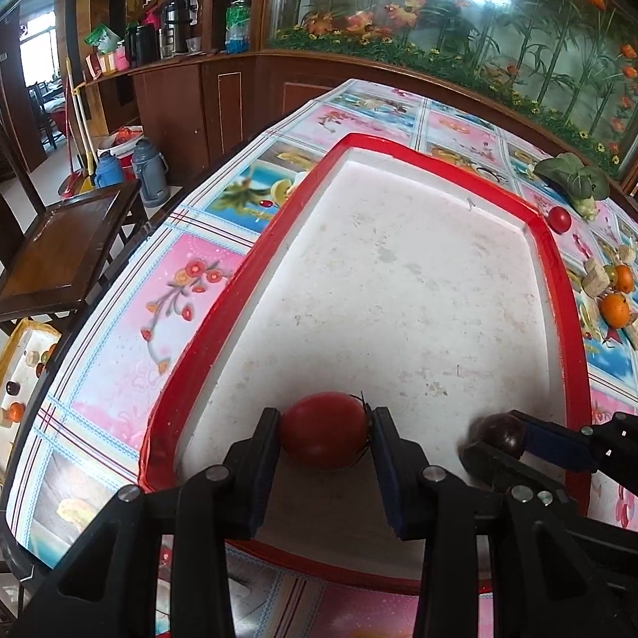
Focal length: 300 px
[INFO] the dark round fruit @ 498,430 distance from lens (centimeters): 11.3
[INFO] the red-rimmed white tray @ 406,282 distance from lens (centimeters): 17.5
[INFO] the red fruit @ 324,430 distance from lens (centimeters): 10.0
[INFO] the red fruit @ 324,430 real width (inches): 1.3
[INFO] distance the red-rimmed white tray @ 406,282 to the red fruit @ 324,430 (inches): 4.4
